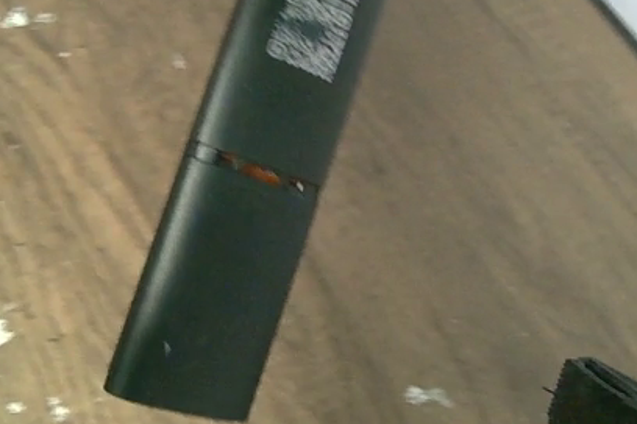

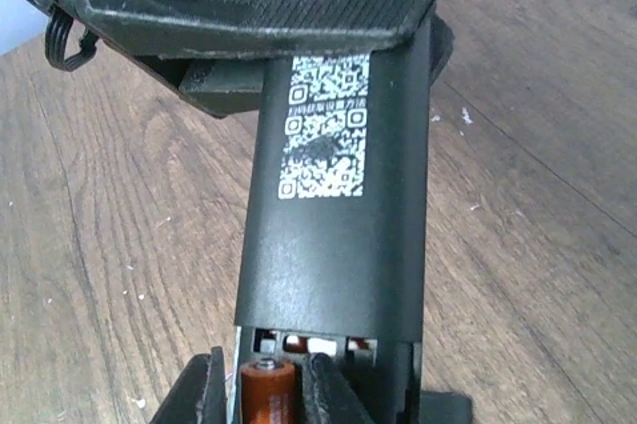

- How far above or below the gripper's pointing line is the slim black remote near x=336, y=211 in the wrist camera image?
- 2.5 cm up
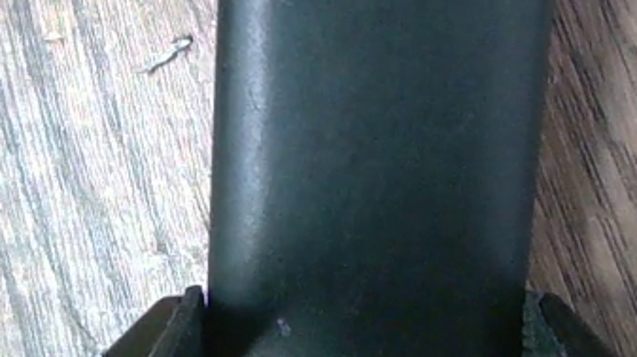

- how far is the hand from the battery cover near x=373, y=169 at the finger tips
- Roughly 2.6 cm
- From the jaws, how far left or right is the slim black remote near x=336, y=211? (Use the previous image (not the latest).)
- 1.1 cm to the right
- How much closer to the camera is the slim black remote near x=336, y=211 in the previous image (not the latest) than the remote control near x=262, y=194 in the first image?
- 5.2 cm
